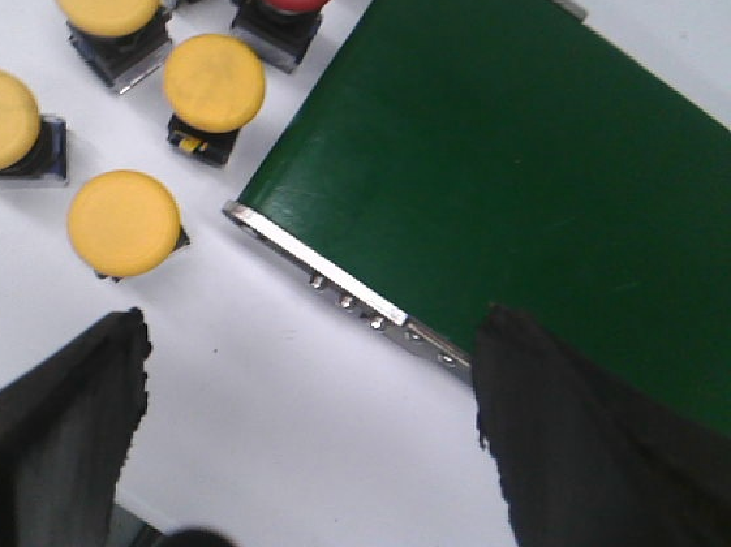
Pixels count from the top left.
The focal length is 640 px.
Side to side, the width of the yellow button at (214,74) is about 3.6 centimeters.
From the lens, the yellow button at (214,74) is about 23.7 centimeters away.
